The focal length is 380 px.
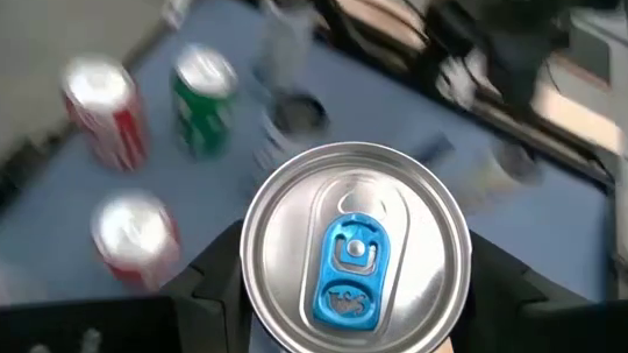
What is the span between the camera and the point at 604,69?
229.9cm

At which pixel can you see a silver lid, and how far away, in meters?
(136,238), 0.289 meters

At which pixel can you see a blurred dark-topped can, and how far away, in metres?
(299, 115), 0.344 metres

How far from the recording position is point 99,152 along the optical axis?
38.6cm

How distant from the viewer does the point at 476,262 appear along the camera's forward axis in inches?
3.26

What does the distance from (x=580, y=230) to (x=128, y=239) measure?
61.7cm

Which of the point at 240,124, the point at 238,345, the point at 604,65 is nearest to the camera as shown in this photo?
the point at 238,345

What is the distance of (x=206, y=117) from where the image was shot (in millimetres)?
387

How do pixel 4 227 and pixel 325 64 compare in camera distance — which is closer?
pixel 4 227

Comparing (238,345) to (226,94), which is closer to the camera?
(238,345)

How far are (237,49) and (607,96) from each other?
2478mm

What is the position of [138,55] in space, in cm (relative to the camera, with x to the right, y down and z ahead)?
(-23.2, -16.0, 49.5)

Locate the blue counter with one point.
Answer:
(41,232)

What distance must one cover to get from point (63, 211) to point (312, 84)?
355mm

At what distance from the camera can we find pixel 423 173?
0.089 meters

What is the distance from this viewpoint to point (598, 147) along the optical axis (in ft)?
2.113

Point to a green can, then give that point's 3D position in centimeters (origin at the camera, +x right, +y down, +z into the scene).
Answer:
(204, 101), at (-10.8, -7.3, 37.0)

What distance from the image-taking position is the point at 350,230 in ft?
0.276

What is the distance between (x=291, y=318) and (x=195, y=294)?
0.024 m

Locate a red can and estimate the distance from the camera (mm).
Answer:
(111, 115), 332 mm

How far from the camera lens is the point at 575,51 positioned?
2.298m

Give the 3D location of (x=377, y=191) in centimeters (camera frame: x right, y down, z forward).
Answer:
(1.5, 0.4, 8.9)
